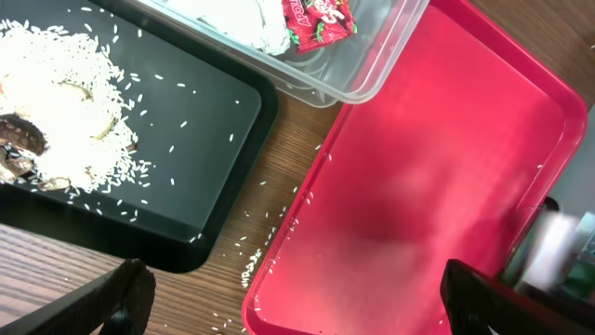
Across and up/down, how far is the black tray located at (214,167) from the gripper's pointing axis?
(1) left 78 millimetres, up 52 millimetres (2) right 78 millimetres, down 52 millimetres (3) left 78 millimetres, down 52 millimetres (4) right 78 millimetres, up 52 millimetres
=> 3
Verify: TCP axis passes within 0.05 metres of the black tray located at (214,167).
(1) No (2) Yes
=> 1
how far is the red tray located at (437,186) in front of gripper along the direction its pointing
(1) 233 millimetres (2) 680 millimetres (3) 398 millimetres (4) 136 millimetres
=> 1
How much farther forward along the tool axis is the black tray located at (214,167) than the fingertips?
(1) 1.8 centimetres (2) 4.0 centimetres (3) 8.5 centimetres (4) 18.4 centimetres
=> 4
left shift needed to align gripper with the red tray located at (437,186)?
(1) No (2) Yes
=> 1
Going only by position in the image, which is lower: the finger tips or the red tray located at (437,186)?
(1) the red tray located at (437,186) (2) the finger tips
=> 2
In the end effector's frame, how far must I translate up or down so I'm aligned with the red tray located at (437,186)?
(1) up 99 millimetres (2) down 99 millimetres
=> 2
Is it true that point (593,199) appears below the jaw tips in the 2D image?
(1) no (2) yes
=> 1
